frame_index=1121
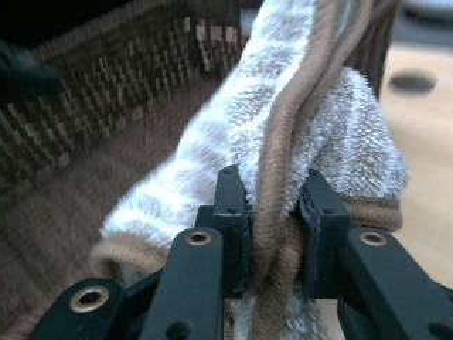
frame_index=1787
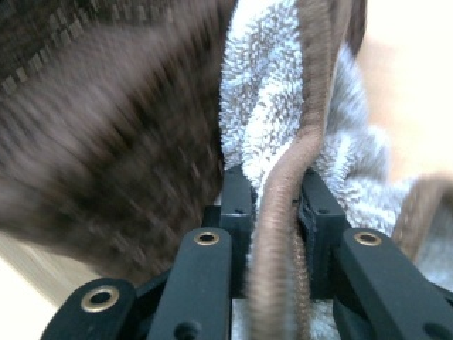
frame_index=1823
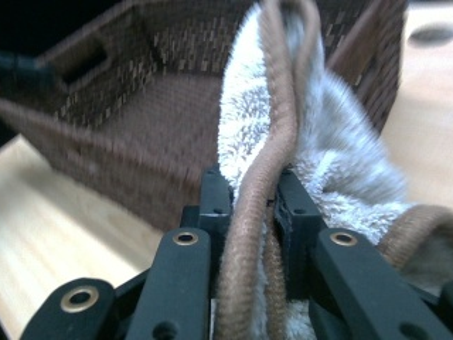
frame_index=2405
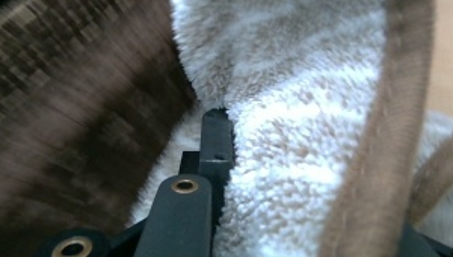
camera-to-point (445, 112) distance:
18.0 cm
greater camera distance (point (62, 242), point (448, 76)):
point (448, 76)
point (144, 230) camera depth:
6.1 cm
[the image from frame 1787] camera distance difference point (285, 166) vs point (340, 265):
2.1 cm
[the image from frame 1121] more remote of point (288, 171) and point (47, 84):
point (47, 84)
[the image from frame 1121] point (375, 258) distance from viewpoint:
6.1 cm
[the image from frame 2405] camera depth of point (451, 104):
18.1 cm
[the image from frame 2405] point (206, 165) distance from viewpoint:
8.6 cm
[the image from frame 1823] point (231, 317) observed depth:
6.4 cm
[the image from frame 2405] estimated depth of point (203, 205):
6.9 cm
